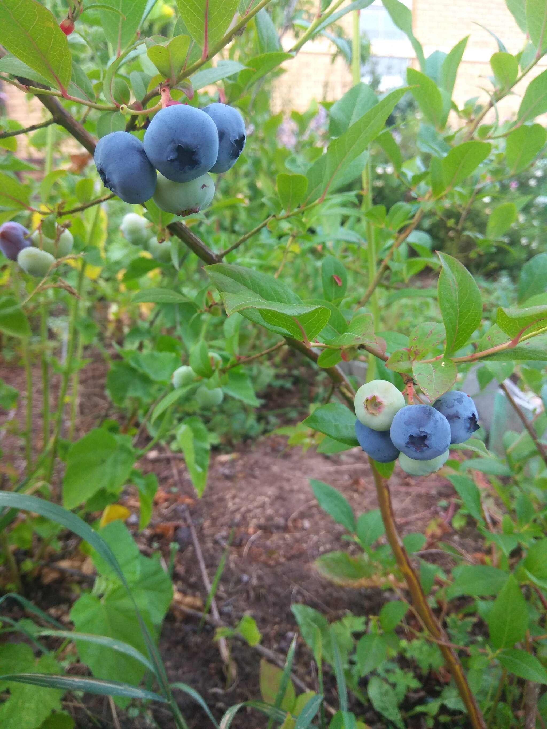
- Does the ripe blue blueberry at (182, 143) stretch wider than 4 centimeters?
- No
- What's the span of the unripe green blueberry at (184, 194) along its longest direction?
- Approx. 1.4 centimeters
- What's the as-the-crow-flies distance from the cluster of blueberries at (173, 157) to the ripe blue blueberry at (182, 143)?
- Approx. 0.3 centimeters
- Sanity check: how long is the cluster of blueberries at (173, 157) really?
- Approx. 3.1 centimeters
